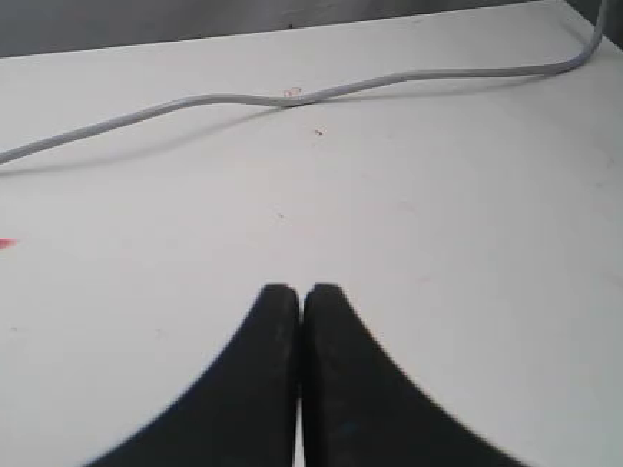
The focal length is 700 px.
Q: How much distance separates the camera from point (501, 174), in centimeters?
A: Its depth is about 44.8 cm.
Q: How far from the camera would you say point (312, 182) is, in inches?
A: Maybe 17.9 in.
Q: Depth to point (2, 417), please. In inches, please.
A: Its depth is about 12.9 in.
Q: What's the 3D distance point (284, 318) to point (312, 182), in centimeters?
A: They're about 35.5 cm apart.
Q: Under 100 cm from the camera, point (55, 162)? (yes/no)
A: yes
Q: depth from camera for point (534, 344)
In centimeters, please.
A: The depth is 34.2 cm.
